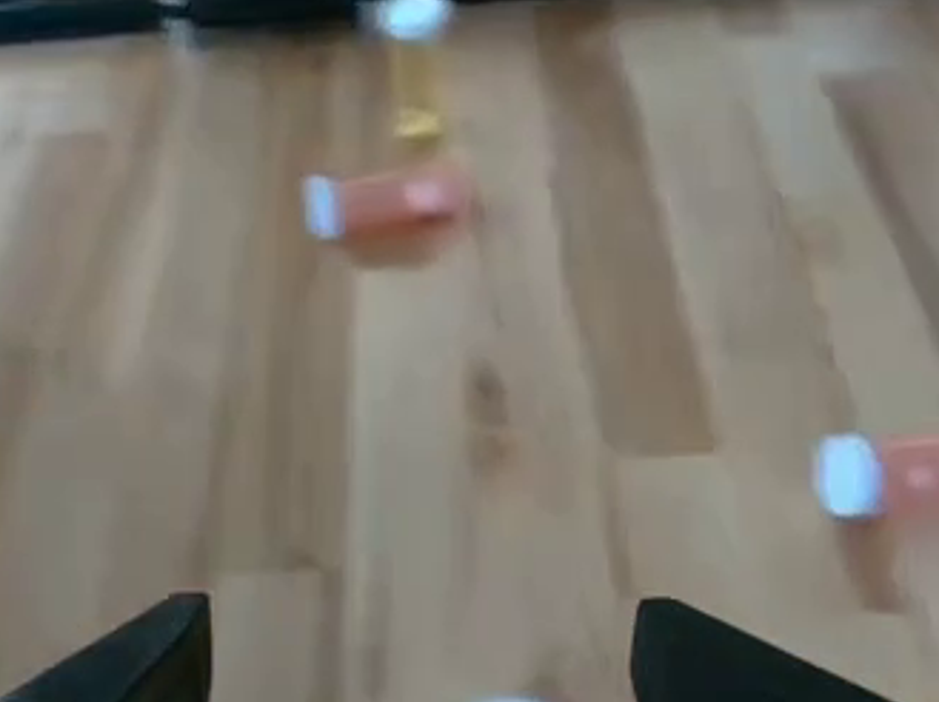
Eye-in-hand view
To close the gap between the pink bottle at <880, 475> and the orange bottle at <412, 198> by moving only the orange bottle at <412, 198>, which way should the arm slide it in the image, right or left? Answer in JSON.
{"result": "right"}
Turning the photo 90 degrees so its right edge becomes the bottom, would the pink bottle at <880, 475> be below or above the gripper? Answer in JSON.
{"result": "below"}
